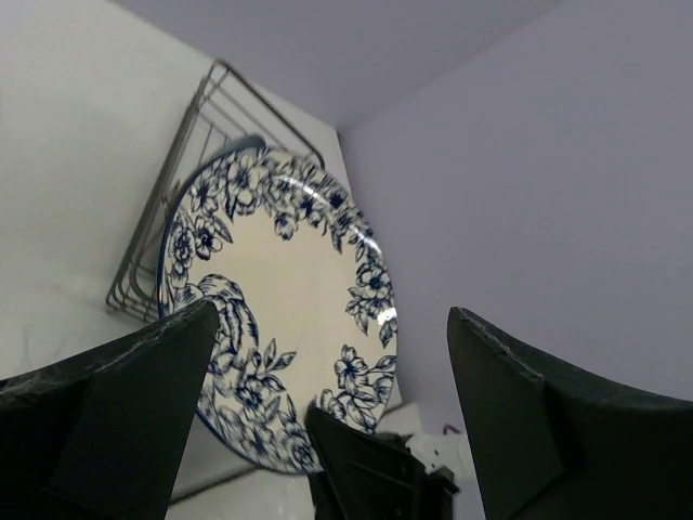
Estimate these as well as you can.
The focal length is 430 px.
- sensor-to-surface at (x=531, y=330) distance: 826 mm
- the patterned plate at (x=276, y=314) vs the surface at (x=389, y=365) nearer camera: the patterned plate at (x=276, y=314)
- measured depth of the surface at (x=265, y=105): 879 mm
